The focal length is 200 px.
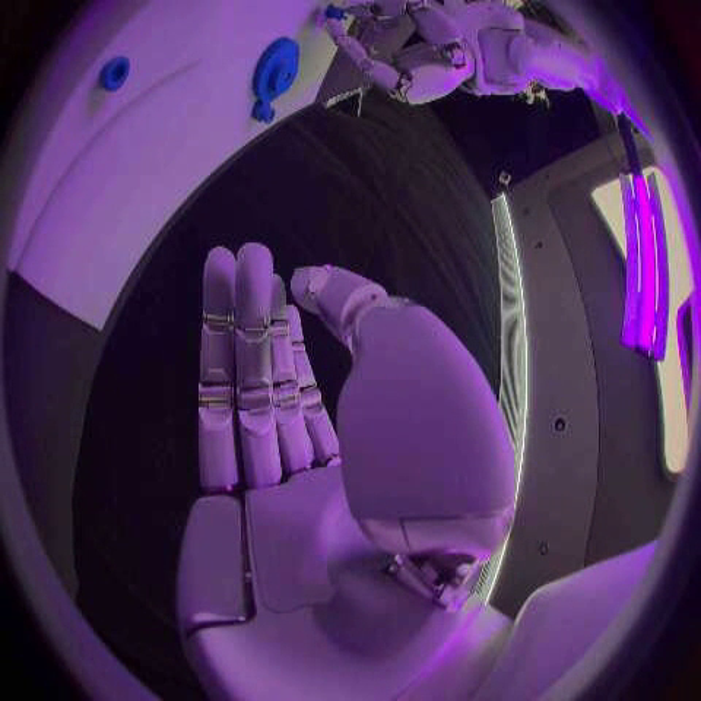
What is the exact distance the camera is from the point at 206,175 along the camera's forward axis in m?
0.137
